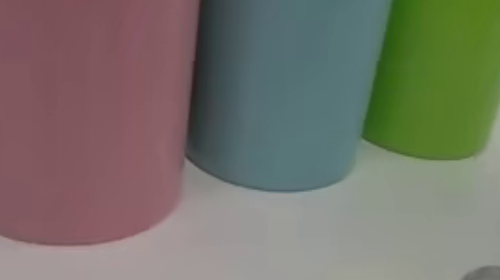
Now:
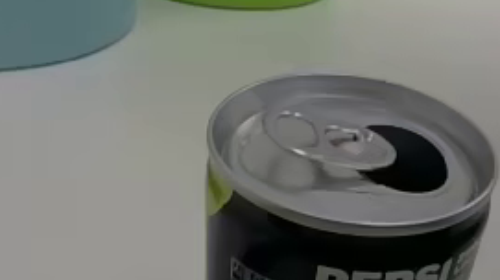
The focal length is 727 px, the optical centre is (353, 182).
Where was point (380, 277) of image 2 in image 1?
out of view
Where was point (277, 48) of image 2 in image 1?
[448, 192]
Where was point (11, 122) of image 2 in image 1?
[291, 229]
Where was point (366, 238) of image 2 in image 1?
out of view
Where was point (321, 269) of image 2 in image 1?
out of view
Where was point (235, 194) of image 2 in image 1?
out of view
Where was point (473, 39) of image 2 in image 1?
out of view
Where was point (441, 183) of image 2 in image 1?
out of view
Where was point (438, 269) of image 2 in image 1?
out of view
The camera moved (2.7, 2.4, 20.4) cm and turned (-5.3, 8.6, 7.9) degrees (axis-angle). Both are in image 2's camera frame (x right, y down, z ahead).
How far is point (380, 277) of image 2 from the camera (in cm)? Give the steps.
In image 1: out of view, so can't triangulate
Depth by eye ≈ 11.7 cm
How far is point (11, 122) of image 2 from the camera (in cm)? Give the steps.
In image 1: (291, 229)
Lens distortion: small
Without the rotation = (291, 229) rotated by (5.3, -8.6, -7.9) degrees = (182, 178)
Disparity in x = 182 − 11 = 171 px
Pixels from centre = 182 − 353 = -171 px
Depth = (focal length × move right − pixels from centre × move ahead) ÷ disparity = (727 × 2.7 − (-171) × 20.4) ÷ 171 = (1962.9 − (-3488.4)) ÷ 171 = 5451.3 ÷ 171 = 31.9 cm
